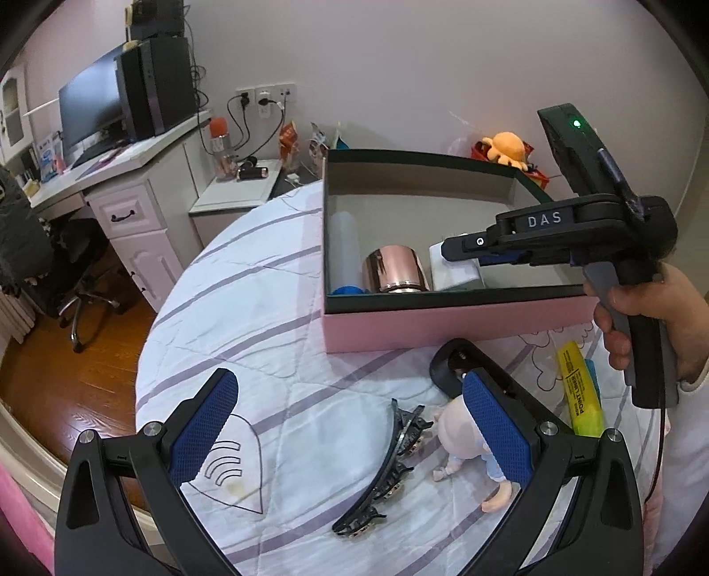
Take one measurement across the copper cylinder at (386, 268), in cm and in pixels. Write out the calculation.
Physical size ≈ 4.1 cm
Edges: (363, 270), (421, 267)
Size in pixels = √((421 − 363)² + (270 − 267)²) = 58 px
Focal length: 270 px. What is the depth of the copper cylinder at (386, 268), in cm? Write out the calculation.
Distance from the camera = focal length × physical size / size in pixels = 270 × 4.1 / 58 = 19.1 cm
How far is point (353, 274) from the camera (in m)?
0.204
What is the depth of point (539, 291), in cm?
16.0
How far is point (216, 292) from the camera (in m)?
0.217
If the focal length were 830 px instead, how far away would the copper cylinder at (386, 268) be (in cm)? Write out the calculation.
Distance from the camera = focal length × physical size / size in pixels = 830 × 4.1 / 58 = 58.7 cm
